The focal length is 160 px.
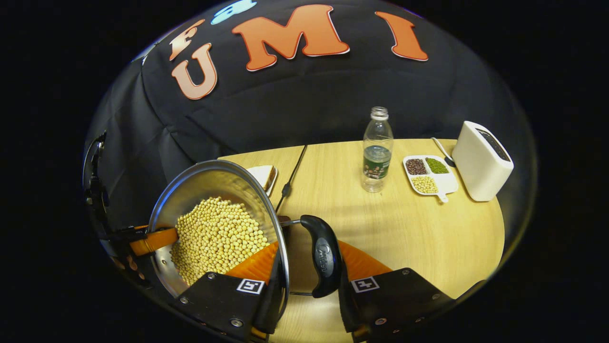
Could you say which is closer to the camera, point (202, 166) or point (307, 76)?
point (202, 166)

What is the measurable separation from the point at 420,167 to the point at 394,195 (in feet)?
0.456

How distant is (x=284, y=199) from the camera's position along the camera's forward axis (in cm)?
42.0

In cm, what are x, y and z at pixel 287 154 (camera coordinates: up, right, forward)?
(8.8, -6.9, 57.9)

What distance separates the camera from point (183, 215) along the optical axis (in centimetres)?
20.2

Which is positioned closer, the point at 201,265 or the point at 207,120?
the point at 201,265

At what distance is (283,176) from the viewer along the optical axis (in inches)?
19.18

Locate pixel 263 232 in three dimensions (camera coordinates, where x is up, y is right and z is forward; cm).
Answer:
(-8.5, -5.5, 17.9)

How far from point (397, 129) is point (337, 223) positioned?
495 mm

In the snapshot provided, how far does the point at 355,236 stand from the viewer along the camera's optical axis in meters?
0.290

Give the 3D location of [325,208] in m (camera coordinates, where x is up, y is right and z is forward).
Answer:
(-0.094, 0.048, 0.366)

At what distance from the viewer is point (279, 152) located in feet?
1.986

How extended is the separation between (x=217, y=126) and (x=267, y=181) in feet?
1.544

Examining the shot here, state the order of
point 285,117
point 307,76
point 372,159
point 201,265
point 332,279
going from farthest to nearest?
point 285,117 > point 307,76 > point 372,159 > point 201,265 > point 332,279

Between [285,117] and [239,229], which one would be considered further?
[285,117]

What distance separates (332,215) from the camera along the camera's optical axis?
34.6 cm

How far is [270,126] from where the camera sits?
0.598 m

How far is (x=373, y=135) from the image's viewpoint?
0.251 m

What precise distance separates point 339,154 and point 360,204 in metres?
0.230

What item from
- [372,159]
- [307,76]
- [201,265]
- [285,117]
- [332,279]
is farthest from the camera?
[285,117]

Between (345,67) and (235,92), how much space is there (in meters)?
0.413

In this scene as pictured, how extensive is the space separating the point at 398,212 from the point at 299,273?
270 mm

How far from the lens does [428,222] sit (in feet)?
0.811
